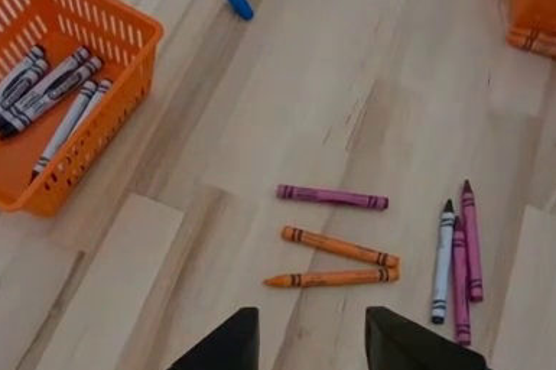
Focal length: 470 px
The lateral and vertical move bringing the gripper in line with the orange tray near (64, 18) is 16 cm left and 10 cm up.
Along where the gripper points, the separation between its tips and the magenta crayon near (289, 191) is 23 cm.
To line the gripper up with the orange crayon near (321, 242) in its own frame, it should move 2 cm right and 5 cm down.
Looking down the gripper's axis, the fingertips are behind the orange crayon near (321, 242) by 21 cm.
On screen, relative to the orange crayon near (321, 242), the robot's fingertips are lower.
